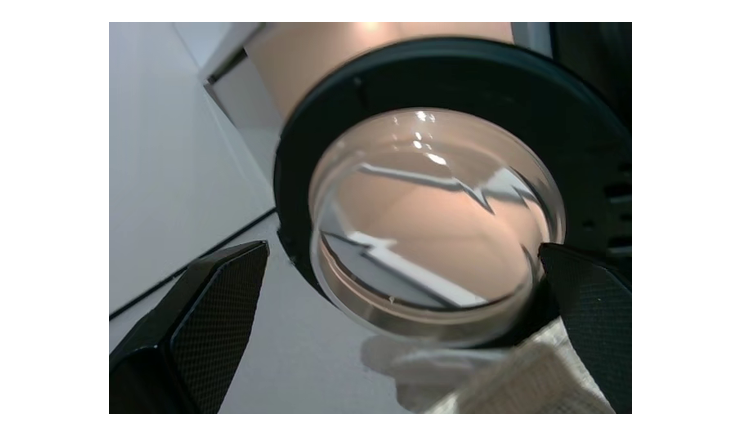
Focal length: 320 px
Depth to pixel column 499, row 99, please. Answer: 272 mm
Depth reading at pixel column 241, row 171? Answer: 1614 mm
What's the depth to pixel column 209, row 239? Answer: 1620 mm
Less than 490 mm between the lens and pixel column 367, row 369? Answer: no
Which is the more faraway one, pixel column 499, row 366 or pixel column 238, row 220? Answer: pixel column 238, row 220
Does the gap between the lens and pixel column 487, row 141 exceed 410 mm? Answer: no
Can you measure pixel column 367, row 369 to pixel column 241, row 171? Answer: 1220 mm
